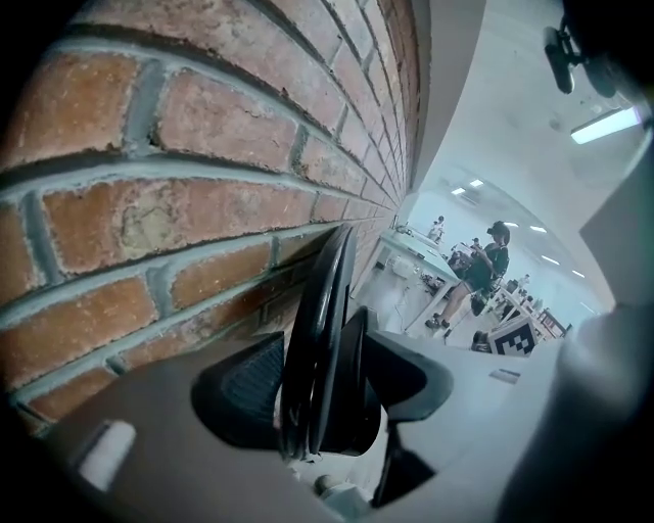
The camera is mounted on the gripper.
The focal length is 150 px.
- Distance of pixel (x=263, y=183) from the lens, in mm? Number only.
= 119
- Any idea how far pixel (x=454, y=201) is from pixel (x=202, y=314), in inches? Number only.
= 235.4
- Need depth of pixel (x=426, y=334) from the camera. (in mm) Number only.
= 1566
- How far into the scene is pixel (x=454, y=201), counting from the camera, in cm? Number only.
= 397.2
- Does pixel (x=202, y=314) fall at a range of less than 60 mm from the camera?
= no
